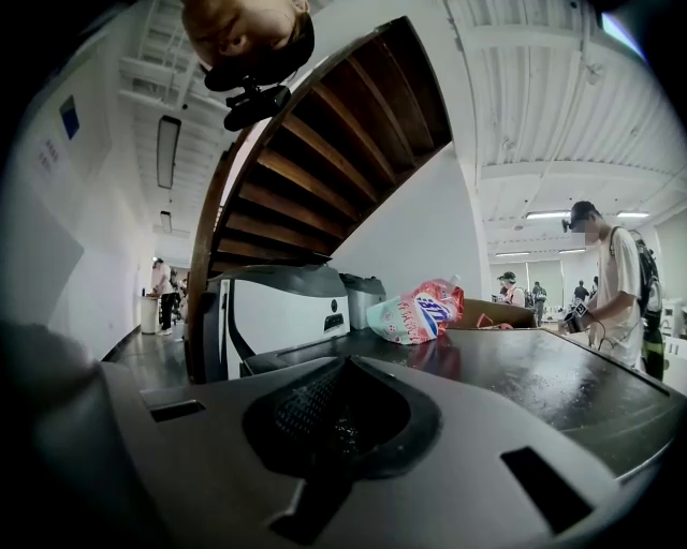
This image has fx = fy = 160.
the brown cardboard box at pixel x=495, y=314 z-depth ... 0.79 m
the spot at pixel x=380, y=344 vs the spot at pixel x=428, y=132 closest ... the spot at pixel x=380, y=344
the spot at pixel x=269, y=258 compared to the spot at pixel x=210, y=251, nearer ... the spot at pixel x=210, y=251
